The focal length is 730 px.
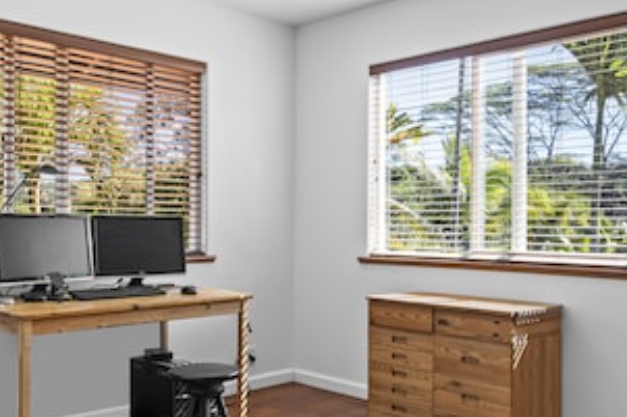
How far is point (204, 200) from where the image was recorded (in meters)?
4.79

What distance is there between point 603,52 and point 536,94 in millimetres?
407

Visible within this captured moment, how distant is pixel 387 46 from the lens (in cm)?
486

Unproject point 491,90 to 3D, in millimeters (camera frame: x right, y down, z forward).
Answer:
(1030, -693, 4407)

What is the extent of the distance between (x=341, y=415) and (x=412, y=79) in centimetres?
217

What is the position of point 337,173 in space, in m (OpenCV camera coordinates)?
(0.16, -0.24, 5.14)

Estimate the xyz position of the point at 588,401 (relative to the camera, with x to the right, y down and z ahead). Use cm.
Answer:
(140, 99, 386)

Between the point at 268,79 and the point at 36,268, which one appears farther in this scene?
the point at 268,79

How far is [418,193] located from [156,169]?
5.49 feet

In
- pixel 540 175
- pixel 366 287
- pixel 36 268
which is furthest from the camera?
pixel 366 287

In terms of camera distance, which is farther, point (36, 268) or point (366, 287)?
point (366, 287)

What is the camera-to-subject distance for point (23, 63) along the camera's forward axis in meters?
3.85

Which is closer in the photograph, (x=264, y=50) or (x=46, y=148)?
(x=46, y=148)

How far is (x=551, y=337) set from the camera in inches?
152

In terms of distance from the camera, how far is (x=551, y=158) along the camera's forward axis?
4.13 meters

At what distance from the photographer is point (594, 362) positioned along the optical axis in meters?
3.84

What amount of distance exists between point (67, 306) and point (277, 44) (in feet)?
9.09

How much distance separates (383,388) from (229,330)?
1.23 metres

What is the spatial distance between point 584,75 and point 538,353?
1485mm

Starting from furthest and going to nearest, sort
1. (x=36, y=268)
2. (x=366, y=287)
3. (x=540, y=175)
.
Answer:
1. (x=366, y=287)
2. (x=540, y=175)
3. (x=36, y=268)

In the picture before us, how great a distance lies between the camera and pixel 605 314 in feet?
12.5

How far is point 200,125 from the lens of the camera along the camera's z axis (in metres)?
4.82

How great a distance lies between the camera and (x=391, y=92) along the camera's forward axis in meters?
4.94
